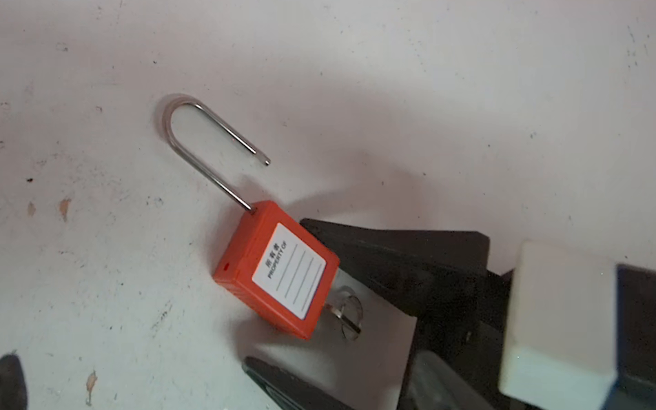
Q1. Identify the one closer to the camera: the surface at (441,390) or the key at (344,312).
A1. The surface at (441,390).

Q2. From where the camera sits, does the surface at (493,12) lie nearer than the surface at (189,282)? Reply YES or NO.
A2. NO.

Q3. What's the distance between the surface at (441,390) and the surface at (619,303) (inches)?
A3. 2.9 inches.

Q4. Compute the depth of the surface at (645,238) in camera coordinates. In inches, please.
A4. 18.6 inches.

Q5. i need the depth for the surface at (619,303)
In inches, please.
A5. 5.7 inches.

Q6. Estimate the distance from the camera to the surface at (248,39). In inches, please.
A6. 9.1 inches.

Q7. What depth does the camera see the surface at (315,160) at (inches)?
A7. 9.9 inches.

